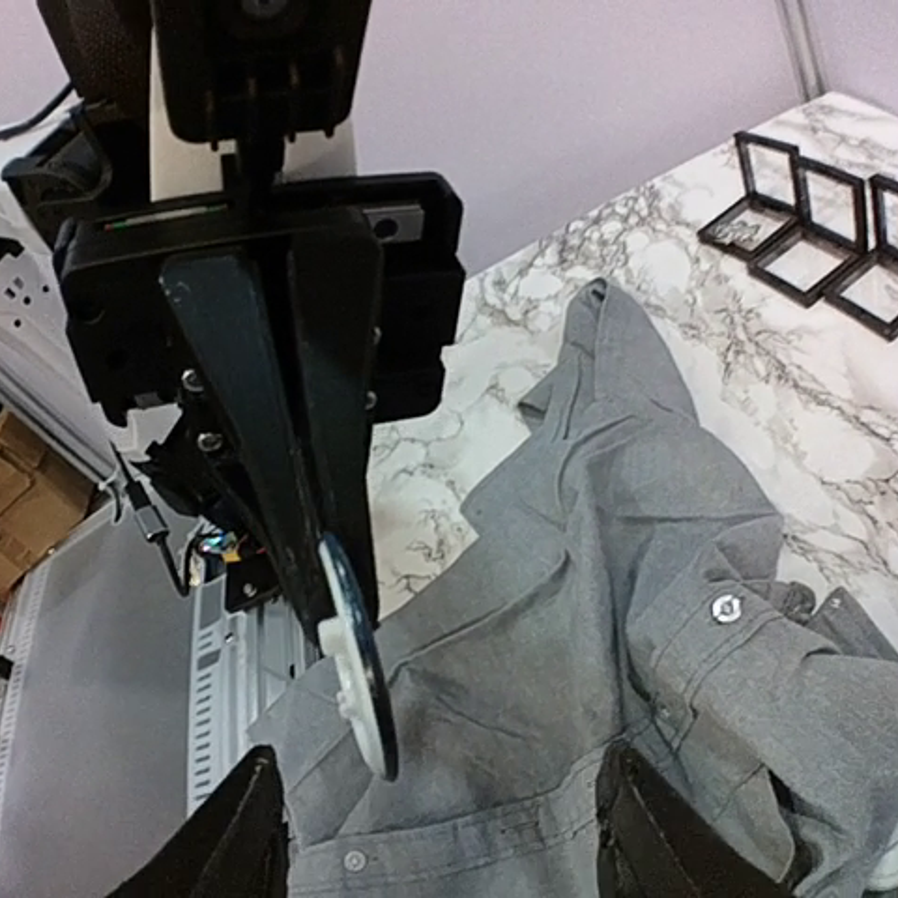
the garment @ (608, 612) L/R of the gripper = Right
the garment @ (608, 612) forward distance from tips along the gripper's pointing direction = 7.2 inches
